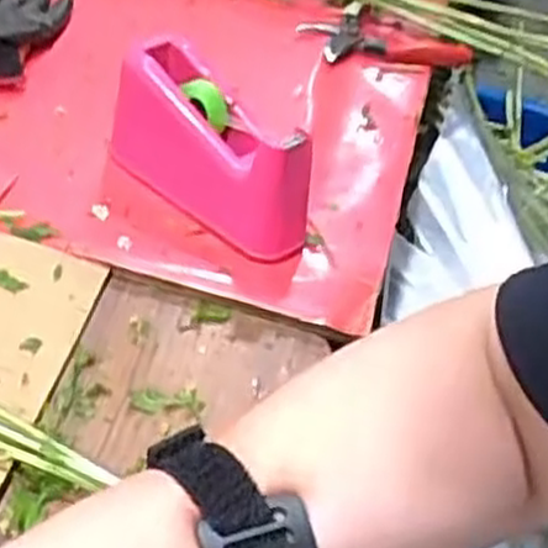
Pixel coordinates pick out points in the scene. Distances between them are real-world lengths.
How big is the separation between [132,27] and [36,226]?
1.237 feet

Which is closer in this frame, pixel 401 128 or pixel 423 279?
pixel 401 128

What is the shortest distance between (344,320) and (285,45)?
17.70 inches

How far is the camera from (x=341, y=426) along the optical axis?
1.021 ft

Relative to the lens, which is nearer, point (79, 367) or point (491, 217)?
point (79, 367)

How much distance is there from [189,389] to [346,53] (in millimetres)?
493

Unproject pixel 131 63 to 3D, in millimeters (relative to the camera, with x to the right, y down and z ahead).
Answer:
(-121, -178, 792)

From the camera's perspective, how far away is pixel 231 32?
1141mm

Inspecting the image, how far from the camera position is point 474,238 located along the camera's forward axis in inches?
45.56

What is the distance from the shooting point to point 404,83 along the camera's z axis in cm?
103.0

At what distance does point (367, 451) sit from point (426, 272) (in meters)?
0.846

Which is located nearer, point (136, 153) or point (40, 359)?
point (40, 359)

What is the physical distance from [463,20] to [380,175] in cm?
30.9

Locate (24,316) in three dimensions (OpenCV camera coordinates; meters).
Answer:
(-0.192, 0.033, 0.711)

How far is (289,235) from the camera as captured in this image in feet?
2.541

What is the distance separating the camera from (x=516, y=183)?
1.358 metres

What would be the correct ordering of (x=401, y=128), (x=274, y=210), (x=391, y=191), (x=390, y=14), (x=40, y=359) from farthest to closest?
(x=390, y=14) > (x=401, y=128) > (x=391, y=191) > (x=274, y=210) > (x=40, y=359)

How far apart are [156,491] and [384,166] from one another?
2.138 ft

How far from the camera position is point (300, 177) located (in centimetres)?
75.3

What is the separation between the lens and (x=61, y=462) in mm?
617

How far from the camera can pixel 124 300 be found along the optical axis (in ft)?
2.448

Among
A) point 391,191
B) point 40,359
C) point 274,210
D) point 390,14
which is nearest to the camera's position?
point 40,359

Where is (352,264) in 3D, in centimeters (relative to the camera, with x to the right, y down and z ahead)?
(6.7, -0.8, 81.5)
